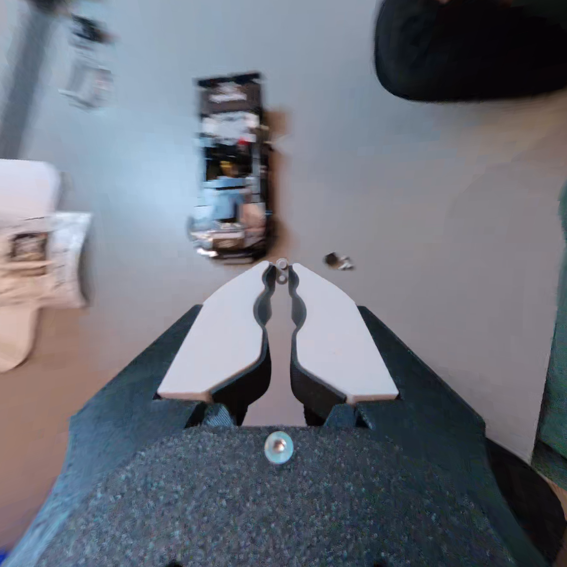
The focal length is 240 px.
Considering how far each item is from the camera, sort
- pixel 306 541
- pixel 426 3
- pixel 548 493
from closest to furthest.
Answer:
pixel 306 541, pixel 548 493, pixel 426 3

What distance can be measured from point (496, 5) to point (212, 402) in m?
0.358

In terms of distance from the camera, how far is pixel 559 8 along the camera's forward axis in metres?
0.179

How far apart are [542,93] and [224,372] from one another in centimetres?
34.7

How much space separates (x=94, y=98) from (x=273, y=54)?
0.670ft

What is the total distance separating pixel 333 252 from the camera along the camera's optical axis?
0.225 m

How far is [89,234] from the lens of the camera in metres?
0.255

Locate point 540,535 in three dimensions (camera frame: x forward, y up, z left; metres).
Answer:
(0.177, -0.188, -0.191)

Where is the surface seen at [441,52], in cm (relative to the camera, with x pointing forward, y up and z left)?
(20.7, 20.1, -13.8)

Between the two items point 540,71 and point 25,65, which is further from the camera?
point 25,65

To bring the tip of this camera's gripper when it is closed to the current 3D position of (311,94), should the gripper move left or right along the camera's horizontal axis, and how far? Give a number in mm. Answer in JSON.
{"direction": "right", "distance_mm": 30}

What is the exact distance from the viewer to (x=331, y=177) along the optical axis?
0.232 m

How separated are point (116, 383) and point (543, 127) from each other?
0.356 meters

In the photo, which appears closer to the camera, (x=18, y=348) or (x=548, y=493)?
(x=548, y=493)

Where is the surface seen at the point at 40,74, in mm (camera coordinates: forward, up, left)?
(276, 242, 281)

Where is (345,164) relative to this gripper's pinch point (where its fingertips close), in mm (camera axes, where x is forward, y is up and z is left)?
(88, 107, -61)

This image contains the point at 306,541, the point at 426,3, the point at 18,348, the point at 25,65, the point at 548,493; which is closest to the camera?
the point at 306,541

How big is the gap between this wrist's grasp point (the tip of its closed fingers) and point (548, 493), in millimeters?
269

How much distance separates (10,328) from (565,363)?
20.43 inches

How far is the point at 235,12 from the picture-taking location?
25.5cm

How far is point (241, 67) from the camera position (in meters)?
0.250

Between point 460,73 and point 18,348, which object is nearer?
point 460,73

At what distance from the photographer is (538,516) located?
0.585 ft

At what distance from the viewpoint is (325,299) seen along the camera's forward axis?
9.8cm

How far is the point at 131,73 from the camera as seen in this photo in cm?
26.3

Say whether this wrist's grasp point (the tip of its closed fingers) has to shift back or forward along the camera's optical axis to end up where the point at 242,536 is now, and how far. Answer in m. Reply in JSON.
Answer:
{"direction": "back", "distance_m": 0.105}

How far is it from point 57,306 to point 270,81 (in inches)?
12.76
